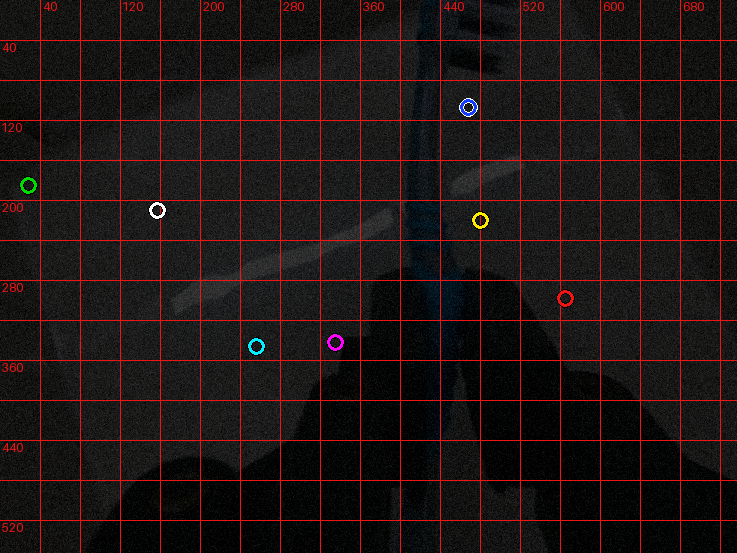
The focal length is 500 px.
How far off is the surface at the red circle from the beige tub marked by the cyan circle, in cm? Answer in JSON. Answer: {"answer_cm": 8.5}
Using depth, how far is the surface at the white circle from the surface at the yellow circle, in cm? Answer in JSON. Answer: {"answer_cm": 9.2}
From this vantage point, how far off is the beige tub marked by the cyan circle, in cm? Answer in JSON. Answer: {"answer_cm": 13.9}
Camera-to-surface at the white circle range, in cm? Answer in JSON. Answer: {"answer_cm": 14.6}
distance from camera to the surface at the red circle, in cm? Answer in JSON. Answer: {"answer_cm": 13.4}
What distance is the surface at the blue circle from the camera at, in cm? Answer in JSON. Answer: {"answer_cm": 14.4}
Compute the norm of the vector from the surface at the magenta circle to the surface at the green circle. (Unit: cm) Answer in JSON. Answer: {"answer_cm": 10.1}
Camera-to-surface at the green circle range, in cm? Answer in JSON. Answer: {"answer_cm": 15.1}
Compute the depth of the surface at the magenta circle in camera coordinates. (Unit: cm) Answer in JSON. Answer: {"answer_cm": 13.7}
